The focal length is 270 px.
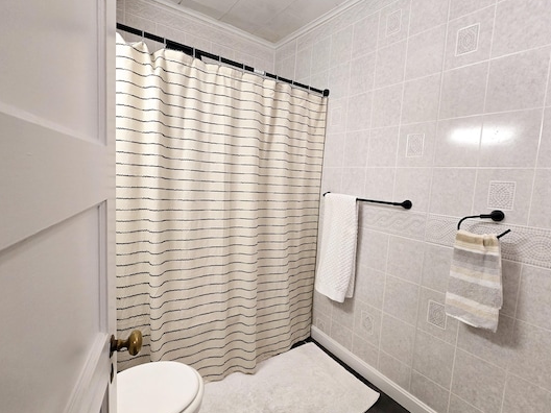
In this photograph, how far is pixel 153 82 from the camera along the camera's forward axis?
132 cm

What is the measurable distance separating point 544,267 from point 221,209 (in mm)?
1446

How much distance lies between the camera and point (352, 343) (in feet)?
5.78

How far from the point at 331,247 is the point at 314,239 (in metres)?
0.28

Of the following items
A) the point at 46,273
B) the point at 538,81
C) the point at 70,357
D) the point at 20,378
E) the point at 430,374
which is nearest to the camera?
the point at 20,378

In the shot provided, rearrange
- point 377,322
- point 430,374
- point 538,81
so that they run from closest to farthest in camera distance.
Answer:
point 538,81 → point 430,374 → point 377,322

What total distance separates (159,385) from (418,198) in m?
1.46

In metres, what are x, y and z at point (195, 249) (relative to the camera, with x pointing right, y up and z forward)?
(-0.44, -0.24, 1.52)

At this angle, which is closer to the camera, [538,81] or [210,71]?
[538,81]

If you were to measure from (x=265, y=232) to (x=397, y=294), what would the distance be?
2.83ft

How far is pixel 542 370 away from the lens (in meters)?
1.00

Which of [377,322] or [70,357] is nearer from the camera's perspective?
[70,357]

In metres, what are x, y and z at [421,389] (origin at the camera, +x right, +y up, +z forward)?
(0.76, -0.96, 1.39)

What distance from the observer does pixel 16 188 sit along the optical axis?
0.23 metres

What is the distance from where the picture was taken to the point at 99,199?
513 millimetres

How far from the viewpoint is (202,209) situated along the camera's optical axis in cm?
152

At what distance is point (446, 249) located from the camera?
1281 mm

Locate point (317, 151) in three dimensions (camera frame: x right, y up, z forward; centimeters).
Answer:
(31, 39, 194)

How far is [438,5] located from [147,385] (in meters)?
2.15

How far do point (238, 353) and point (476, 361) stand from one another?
4.16ft

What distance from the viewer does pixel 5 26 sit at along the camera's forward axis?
0.23 metres

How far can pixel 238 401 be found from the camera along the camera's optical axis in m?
1.49

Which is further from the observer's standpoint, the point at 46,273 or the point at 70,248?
the point at 70,248
